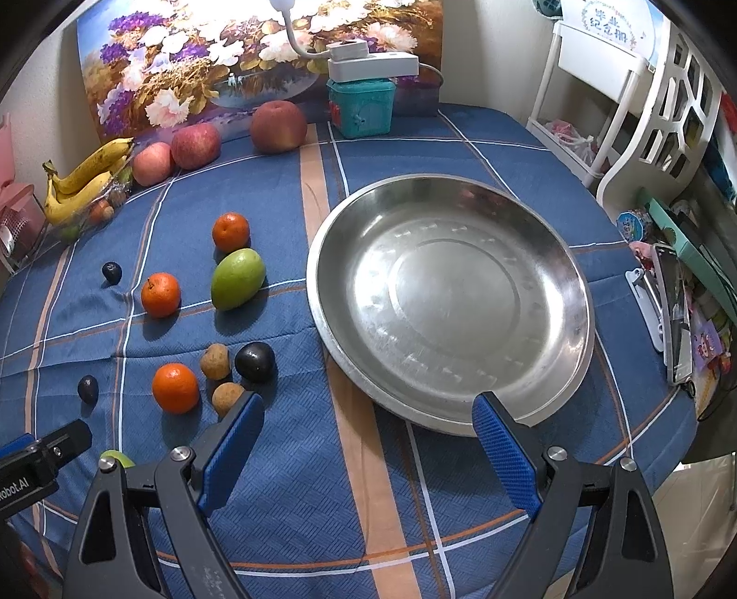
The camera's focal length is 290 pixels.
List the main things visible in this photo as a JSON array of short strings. ["round metal pan", "striped tablecloth", "bananas", "red apple-like fruits", "small orange citrus fruits", "green oval fruit", "dark round fruits", "brown round items", "floral picture", "teal container", "white power strip", "white shelf rack", "black gripper arms with blue pads"]
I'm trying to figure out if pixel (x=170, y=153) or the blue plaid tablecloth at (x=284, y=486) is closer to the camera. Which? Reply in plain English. Closer: the blue plaid tablecloth at (x=284, y=486)
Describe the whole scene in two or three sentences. A table covered with a striped cloth holds a large, empty round metal pan, with assorted fruit spread out to its left. A colourful floral picture stands against the wall at the back, and a white rack and assorted clutter are on the right. Black robot gripper parts with blue pads reach in from the bottom of the view.
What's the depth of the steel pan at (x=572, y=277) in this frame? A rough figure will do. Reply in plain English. The depth is 207 mm.
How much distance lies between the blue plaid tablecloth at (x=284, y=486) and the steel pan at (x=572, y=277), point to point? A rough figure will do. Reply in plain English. Somewhere around 281 mm.
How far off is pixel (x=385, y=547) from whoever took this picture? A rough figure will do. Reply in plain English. Its depth is about 128 mm.
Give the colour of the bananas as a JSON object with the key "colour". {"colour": "yellow"}
